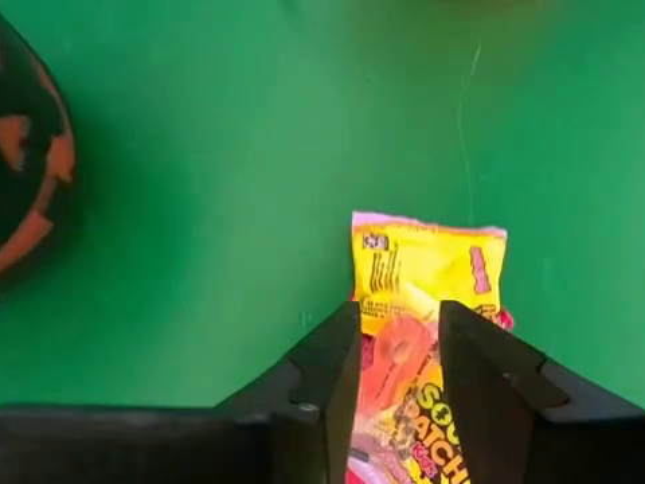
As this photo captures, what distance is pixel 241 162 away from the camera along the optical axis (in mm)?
228

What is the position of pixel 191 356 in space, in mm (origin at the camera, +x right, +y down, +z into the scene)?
(-63, 56, 213)

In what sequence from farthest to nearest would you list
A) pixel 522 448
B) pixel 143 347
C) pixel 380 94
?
pixel 380 94 → pixel 143 347 → pixel 522 448

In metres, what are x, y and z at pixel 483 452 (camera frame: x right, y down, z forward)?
(0.029, 0.038, 0.076)

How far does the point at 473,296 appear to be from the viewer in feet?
0.67

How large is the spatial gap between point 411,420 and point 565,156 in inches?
6.39

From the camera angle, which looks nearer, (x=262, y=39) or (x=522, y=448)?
(x=522, y=448)

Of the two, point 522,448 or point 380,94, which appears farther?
point 380,94

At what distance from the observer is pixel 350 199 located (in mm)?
226

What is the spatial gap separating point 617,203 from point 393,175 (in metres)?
0.12

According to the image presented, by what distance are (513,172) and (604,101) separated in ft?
0.23

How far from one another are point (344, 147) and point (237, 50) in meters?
0.08

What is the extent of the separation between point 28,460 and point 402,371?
17.0 centimetres

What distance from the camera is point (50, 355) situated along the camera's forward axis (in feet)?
0.70

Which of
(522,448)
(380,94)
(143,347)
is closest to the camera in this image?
(522,448)

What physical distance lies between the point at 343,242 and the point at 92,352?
0.435 ft

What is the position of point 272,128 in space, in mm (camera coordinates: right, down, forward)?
(-26, -60, 231)

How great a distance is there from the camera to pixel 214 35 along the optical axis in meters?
0.24

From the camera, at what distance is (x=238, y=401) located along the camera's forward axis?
6.1 cm

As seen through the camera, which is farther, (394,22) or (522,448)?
(394,22)

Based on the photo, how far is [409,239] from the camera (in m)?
0.21

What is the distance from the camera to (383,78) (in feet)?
0.77

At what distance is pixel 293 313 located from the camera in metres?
0.22
